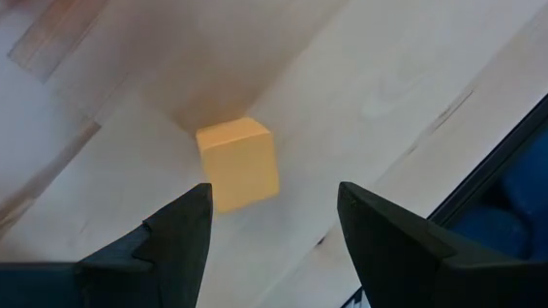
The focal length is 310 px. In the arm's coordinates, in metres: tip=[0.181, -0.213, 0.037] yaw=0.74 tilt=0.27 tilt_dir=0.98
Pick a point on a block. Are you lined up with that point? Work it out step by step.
Block: at (234, 142)
Going straight down, the gripper lands at: (264, 179)
Error right in the picture ≈ -0.012 m
Error up in the picture ≈ 0.016 m
Picture right, in the arm's axes = (cos(yaw), sin(yaw)) = (cos(0.74), sin(0.74)) = (0.738, 0.674)
Picture up, in the arm's axes = (-sin(yaw), cos(yaw)) = (-0.674, 0.738)
Move = error right · picture right + error up · picture up = -0.012 · (0.738, 0.674) + 0.016 · (-0.674, 0.738) = (-0.020, 0.004) m
New position = tip + move = (0.181, -0.213) + (-0.020, 0.004) = (0.161, -0.209) m
Length of the move = √((-0.020)² + 0.004²) = 0.02040 m
Lined up (within 0.02 m)? 0.02040 ≥ 0.02, so no
